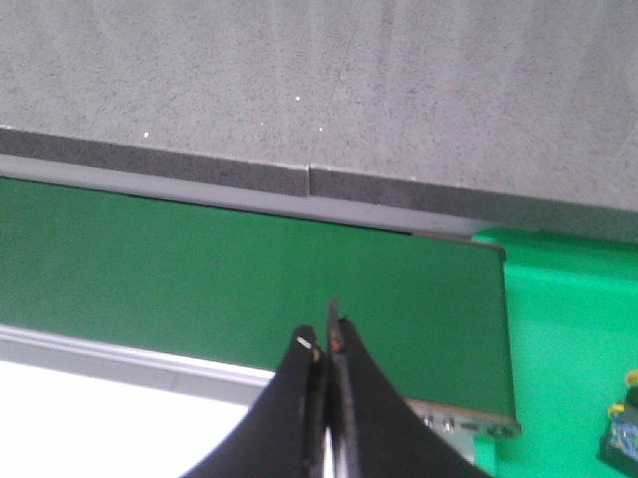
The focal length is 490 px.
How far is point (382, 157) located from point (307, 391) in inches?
15.53

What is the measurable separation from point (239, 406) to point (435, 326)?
0.17 metres

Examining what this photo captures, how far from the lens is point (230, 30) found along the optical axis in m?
0.63

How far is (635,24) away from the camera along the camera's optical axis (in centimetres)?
65.5

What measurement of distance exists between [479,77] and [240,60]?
0.907 ft

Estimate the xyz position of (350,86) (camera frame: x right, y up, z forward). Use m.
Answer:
(0.038, 0.157, 0.546)

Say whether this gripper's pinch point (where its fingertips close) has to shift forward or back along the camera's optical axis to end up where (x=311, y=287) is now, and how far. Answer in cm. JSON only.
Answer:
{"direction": "forward", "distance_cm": 27.4}

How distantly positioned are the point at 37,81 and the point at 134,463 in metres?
0.42

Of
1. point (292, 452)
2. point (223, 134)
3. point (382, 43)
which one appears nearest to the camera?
point (292, 452)

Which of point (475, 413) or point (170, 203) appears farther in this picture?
point (170, 203)

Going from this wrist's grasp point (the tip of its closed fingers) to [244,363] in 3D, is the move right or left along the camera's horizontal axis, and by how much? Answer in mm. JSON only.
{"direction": "left", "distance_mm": 53}

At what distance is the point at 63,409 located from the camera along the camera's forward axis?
392 millimetres

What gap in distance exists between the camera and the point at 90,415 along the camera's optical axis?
0.39 metres

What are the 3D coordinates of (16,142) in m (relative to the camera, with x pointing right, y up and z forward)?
(-0.300, 0.085, 0.497)

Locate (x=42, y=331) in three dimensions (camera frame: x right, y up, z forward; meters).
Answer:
(-0.200, -0.076, 0.363)

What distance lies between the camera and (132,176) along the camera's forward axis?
50.0cm

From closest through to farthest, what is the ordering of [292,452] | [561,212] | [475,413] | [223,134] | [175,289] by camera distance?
[292,452] → [475,413] → [175,289] → [561,212] → [223,134]

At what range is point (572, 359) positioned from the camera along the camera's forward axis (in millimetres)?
424

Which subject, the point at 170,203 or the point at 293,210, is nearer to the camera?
the point at 170,203

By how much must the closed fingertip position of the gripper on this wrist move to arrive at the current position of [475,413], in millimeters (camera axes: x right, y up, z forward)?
(101, -90, 207)

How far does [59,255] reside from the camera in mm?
409

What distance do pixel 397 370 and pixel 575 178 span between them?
0.25 m

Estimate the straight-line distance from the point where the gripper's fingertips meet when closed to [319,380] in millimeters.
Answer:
25

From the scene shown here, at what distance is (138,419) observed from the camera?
38.7cm

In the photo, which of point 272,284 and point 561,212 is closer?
point 272,284

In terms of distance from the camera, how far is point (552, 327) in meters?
0.45

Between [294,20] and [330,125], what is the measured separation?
0.771 ft
